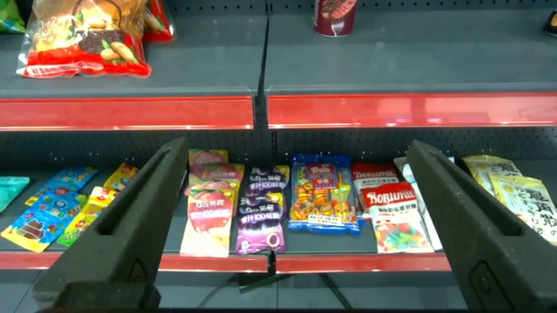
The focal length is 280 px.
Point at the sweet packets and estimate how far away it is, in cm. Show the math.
Pixel: (322, 191)
Opposite edges: (291, 193), (354, 194)
Span in pixels = sqrt((354 - 291)^2 + (194 - 193)^2) = 63 px
Actual span: about 15.7 cm
Distance = focal length * actual span / span in pixels = 280 * 15.7 / 63 = 69.8 cm
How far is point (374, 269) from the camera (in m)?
0.637
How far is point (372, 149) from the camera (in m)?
0.804
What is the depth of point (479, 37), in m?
0.454
